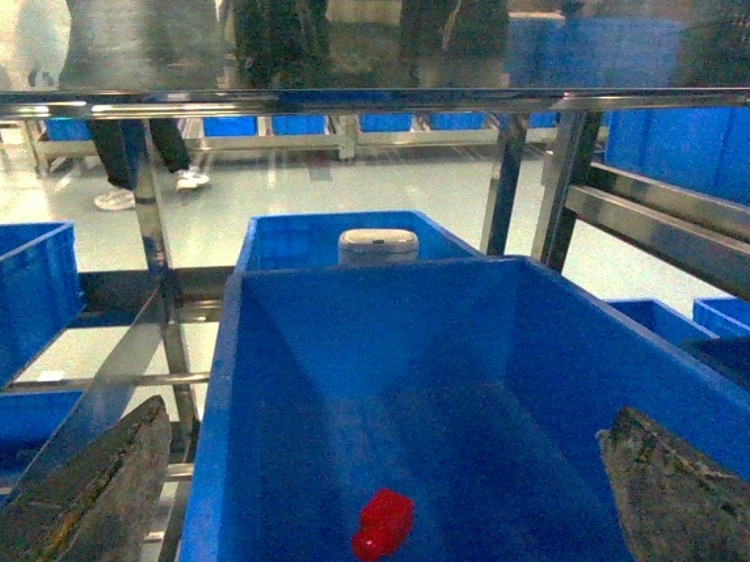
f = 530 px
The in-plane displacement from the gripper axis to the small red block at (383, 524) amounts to 20 millimeters right and 299 millimeters down.
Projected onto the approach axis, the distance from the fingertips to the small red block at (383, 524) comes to 198 millimeters.
